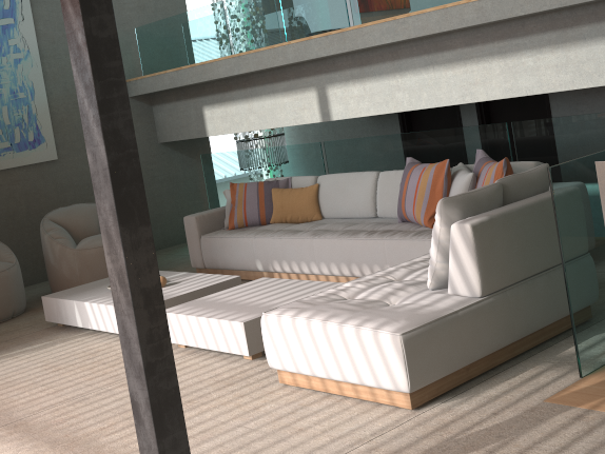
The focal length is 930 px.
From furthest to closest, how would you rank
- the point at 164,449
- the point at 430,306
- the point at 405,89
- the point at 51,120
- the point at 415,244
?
the point at 51,120, the point at 405,89, the point at 415,244, the point at 430,306, the point at 164,449

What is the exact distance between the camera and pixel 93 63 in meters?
2.92

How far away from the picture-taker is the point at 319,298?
16.4 feet

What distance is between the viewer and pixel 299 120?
8770 millimetres

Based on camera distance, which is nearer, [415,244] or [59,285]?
[415,244]

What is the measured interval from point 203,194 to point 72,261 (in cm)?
290

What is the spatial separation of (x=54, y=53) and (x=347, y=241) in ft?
15.0

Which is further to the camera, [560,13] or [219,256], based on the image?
[219,256]

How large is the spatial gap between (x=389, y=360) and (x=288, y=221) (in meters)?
3.93

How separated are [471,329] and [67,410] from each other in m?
2.24

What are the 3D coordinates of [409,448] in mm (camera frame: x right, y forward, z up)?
(431, 3907, -892)

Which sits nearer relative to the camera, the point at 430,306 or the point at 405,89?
the point at 430,306

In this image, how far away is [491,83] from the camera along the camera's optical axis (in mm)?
7089

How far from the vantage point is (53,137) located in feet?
31.8

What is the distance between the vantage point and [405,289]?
194 inches

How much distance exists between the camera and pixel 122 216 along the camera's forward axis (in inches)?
118

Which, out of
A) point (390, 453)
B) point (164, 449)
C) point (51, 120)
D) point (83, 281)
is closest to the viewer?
point (164, 449)

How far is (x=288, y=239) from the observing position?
738cm

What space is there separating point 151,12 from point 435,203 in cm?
525

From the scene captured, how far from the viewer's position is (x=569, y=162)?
4365 mm

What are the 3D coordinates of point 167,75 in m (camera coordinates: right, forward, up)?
(-1.43, 9.70, 1.60)

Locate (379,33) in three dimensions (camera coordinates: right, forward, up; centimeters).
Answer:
(62, 741, 156)

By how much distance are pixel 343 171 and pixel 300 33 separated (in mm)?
1537
